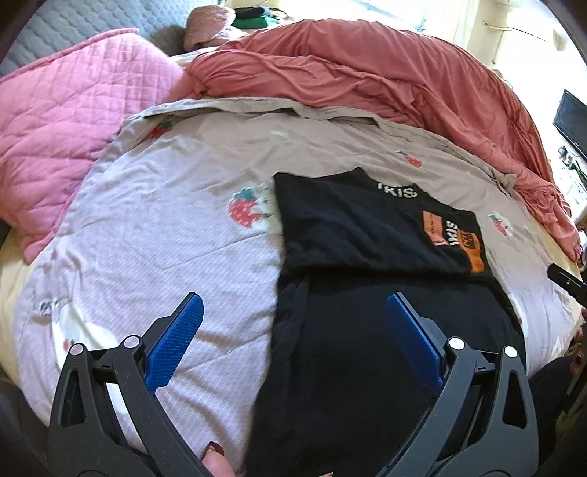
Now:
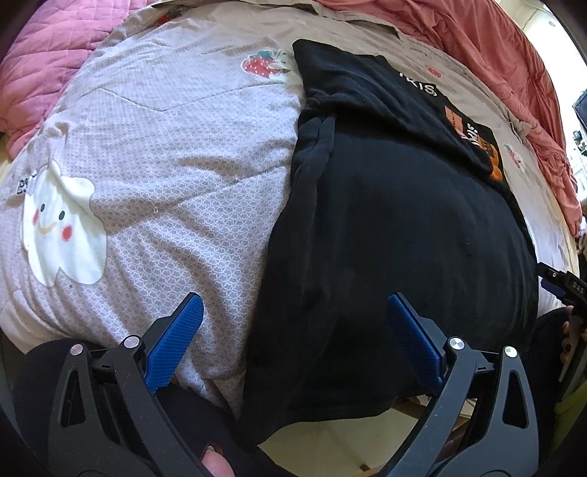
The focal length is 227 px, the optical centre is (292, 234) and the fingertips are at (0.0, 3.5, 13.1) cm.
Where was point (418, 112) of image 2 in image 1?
[391, 243]
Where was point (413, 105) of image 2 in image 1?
[387, 234]
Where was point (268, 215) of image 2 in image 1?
[255, 381]
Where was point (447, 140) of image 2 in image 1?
[420, 264]
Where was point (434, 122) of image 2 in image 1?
[408, 246]
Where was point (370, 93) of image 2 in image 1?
[342, 240]
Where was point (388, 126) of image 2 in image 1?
[359, 271]
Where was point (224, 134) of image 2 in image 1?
[216, 306]
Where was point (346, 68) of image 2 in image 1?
[321, 210]
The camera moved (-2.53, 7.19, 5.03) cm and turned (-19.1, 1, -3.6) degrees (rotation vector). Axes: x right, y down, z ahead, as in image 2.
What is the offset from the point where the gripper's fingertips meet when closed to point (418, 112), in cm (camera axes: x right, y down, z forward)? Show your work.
In image 1: (391, 243)
Lens distortion: too large to triangulate
Estimated depth ≈ 20.5 cm
Right of the camera ≈ 14.6 cm
Down from the camera ≈ -14.1 cm
Offset = (right, down, depth) - fingertips = (14.6, -14.1, 20.5) - (0.0, 3.5, 13.1) = (14.6, -17.6, 7.4) cm
Between the fingers? no
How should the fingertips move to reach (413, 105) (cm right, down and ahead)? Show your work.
In image 1: (387, 234)
Lens distortion: too large to triangulate
Estimated depth ≈ 20.7 cm
Right of the camera ≈ 14.2 cm
Down from the camera ≈ -15.2 cm
Offset = (right, down, depth) - fingertips = (14.2, -15.2, 20.7) - (0.0, 3.5, 13.1) = (14.2, -18.7, 7.6) cm
Between the fingers? no
